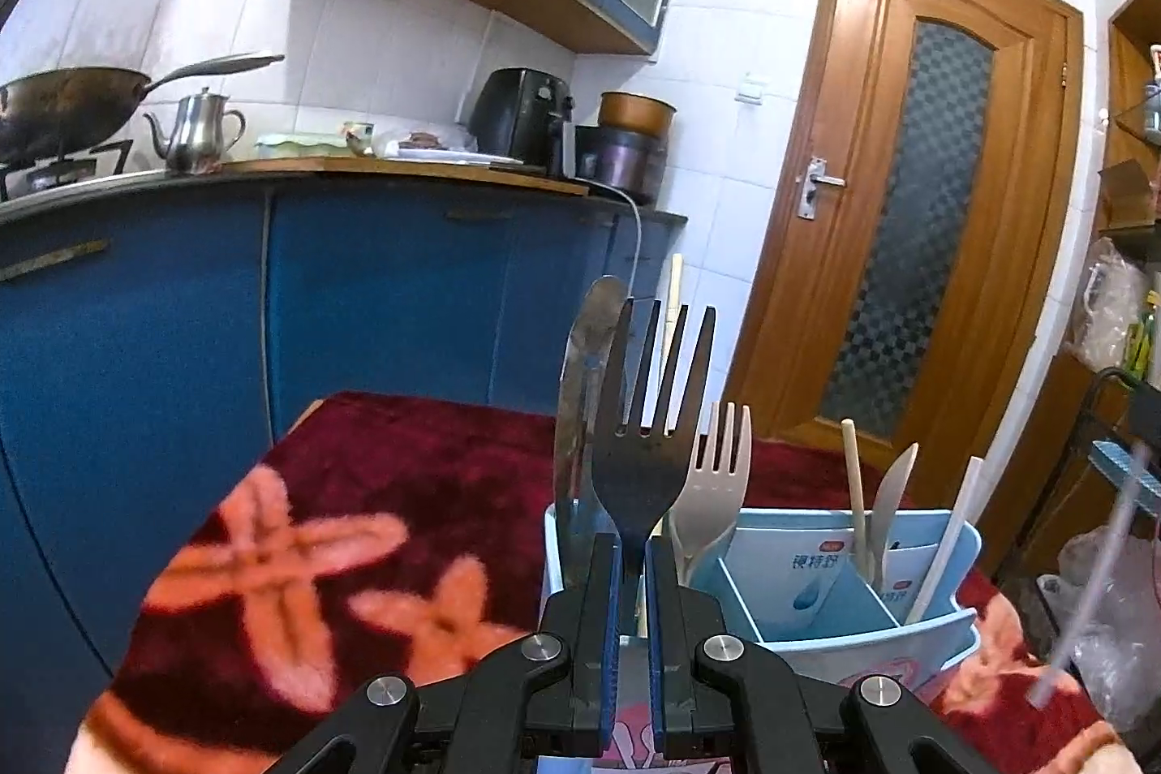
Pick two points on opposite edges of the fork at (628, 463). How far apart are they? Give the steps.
True span ≈ 2.3 cm
Endpoints: (592, 457), (687, 473)
Apparent span = √((687 - 592)² + (473 - 457)²) = 96 px
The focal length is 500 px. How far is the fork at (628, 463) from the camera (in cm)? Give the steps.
Distance = focal length · true span / apparent span = 500 · 2.3 / 96 = 12.0 cm
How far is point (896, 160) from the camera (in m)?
1.106
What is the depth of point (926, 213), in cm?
113.1
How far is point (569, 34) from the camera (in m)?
1.206
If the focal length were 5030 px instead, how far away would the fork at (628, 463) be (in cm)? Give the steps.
Distance = focal length · true span / apparent span = 5030 · 2.3 / 96 = 120.5 cm
